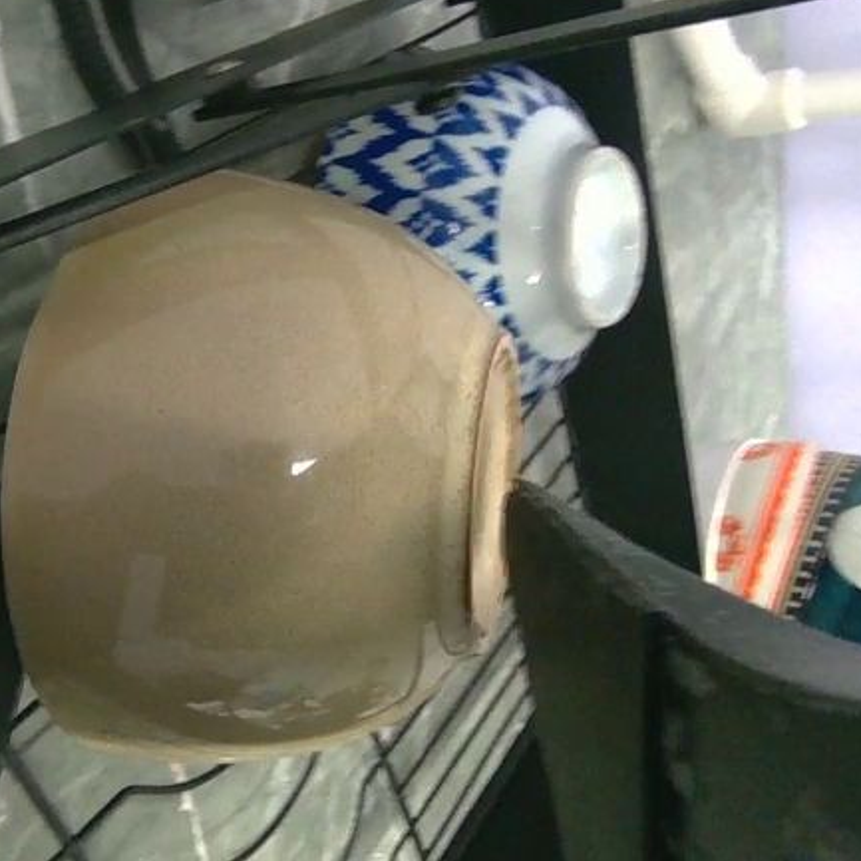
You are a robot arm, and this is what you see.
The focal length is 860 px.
[request] In the real world, how wide is the beige bowl?
A. 1.7 inches
B. 2.8 inches
[reply] B
[request] Which one is less deep in the scene, the dish rack or the beige bowl?
A. the dish rack
B. the beige bowl
[reply] B
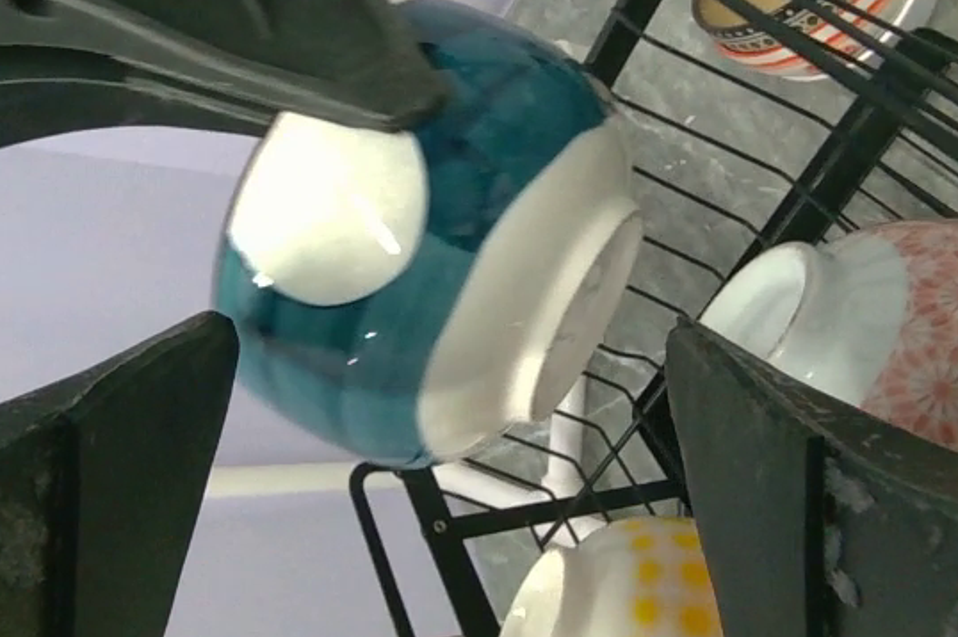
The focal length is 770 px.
[request] In the real world, how wide is the blue-white bowl?
A. 6.8 inches
B. 3.5 inches
C. 1.8 inches
[reply] B
